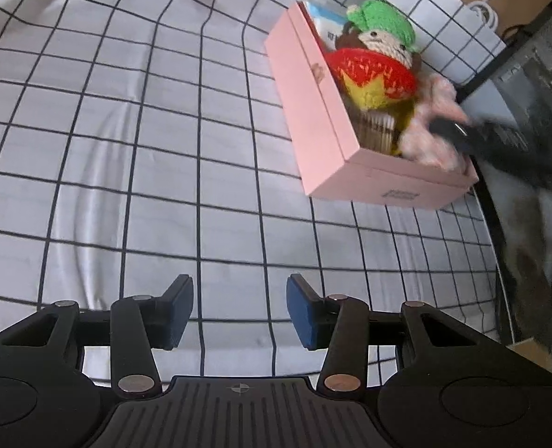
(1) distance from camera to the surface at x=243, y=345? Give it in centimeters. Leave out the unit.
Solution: 20.4
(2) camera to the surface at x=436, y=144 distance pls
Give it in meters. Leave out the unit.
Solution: 0.266
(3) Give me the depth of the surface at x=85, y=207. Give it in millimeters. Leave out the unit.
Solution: 188
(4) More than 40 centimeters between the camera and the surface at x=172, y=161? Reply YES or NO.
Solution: NO
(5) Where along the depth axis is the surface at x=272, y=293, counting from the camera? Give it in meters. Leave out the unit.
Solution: 0.231
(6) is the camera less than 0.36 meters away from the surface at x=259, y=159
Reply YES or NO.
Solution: YES
